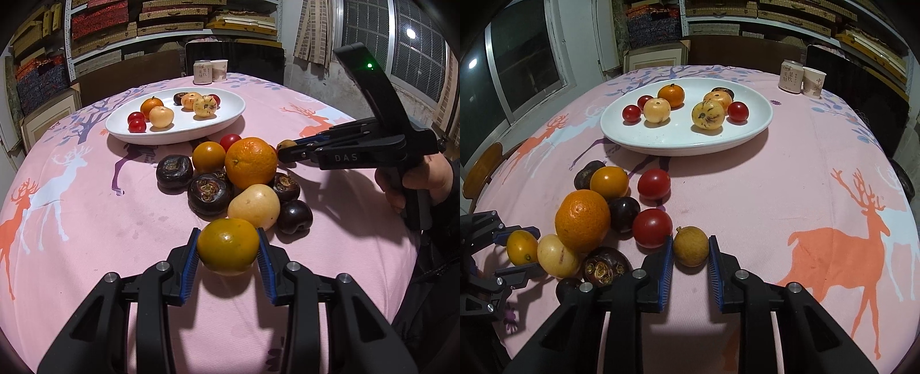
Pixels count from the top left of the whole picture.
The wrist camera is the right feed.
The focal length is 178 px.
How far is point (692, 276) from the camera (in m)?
0.12
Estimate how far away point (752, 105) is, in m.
0.25
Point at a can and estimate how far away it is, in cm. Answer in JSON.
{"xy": [791, 75], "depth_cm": 32.3}
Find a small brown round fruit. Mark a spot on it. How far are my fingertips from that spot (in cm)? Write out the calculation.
Where the fingertips would meet: at (692, 245), depth: about 12.9 cm
Small brown round fruit: at (690, 250), depth: about 11.0 cm
Ahead = object depth - fingertip depth = 11.0 - 12.9 = -1.9 cm
Right of the fingertips: about -0.1 cm
Down from the fingertips: about -0.2 cm
Straight-line distance = sqrt(ahead^2 + right^2 + down^2) = sqrt((-1.9)^2 + (-0.1)^2 + (-0.2)^2) = 1.9 cm
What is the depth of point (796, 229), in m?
0.14
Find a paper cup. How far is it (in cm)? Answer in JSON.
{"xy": [814, 82], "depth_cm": 31.2}
